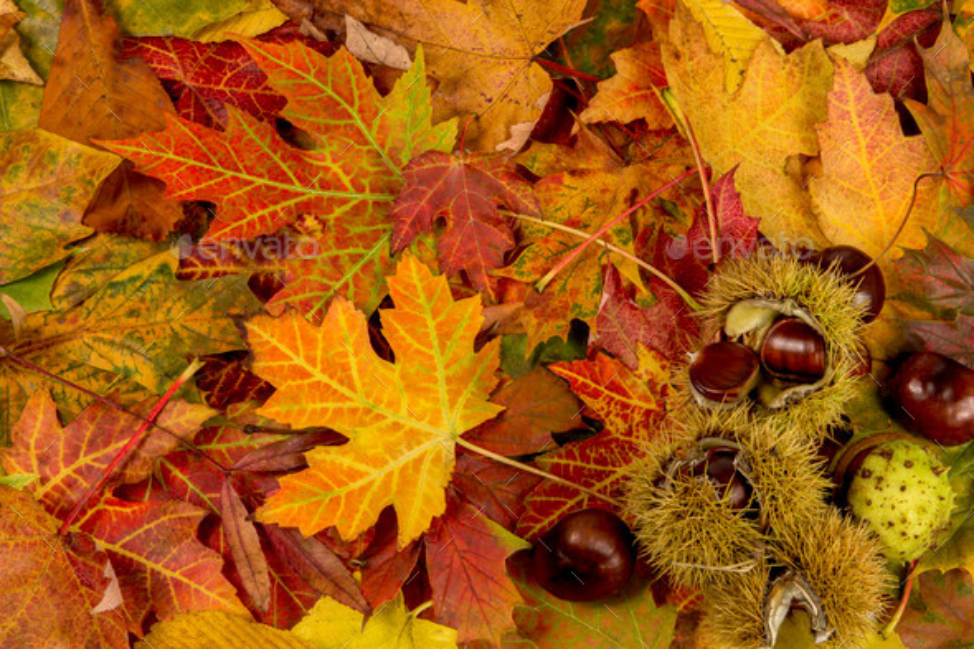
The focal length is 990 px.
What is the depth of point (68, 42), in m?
0.338
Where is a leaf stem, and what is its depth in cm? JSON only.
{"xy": [618, 251], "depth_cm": 32.8}
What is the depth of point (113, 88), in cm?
34.0
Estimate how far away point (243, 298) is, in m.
0.335
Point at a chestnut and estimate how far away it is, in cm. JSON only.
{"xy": [585, 555], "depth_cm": 30.7}
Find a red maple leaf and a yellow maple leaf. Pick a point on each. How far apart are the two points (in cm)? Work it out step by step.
Red maple leaf: pixel (603, 450), depth ≈ 32.9 cm
Yellow maple leaf: pixel (375, 403), depth ≈ 30.8 cm
Difference across the image ≈ 7.5 cm
Depth difference = 32.9 − 30.8 = 2.1 cm
Straight-line distance = √(difference across the image² + depth difference²) = √(7.5² + 2.1²) = 7.8 cm
